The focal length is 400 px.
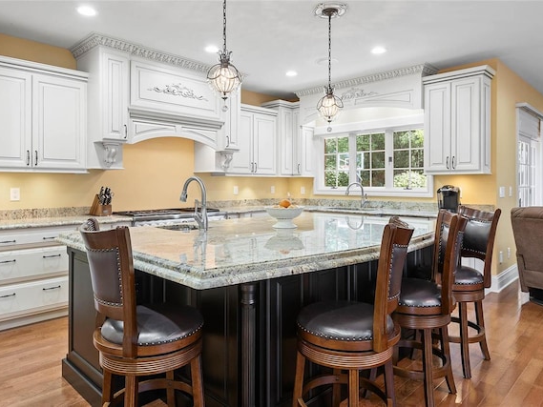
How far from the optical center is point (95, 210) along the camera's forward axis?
4321 mm

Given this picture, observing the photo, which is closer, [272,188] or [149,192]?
[149,192]

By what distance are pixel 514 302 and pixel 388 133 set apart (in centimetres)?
266

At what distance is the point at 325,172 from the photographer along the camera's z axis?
658 cm

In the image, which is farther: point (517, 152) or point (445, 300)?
point (517, 152)

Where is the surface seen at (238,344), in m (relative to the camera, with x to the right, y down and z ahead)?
(-0.15, 0.63, 1.79)

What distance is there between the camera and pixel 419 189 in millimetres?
5425

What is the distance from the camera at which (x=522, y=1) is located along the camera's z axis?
10.7 ft

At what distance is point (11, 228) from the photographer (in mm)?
3439

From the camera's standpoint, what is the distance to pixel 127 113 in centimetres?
425

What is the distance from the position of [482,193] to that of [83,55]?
187 inches

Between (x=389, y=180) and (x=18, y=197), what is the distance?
4585 mm

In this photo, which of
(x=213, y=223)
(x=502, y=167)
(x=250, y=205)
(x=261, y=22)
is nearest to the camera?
(x=213, y=223)

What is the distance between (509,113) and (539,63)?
66 cm

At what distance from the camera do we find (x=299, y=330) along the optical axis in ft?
5.62

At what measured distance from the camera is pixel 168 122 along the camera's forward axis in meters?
4.63

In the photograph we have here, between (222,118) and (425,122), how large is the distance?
253 centimetres

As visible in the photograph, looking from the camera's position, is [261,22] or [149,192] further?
[149,192]

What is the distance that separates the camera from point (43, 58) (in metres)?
4.11

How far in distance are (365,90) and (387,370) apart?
14.3ft

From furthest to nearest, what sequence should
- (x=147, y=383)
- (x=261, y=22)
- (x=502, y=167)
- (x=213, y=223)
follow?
(x=502, y=167), (x=261, y=22), (x=213, y=223), (x=147, y=383)

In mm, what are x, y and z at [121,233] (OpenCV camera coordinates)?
(-546, 108, 1450)

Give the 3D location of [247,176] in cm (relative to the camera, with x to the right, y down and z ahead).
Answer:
(-37, -42, 626)
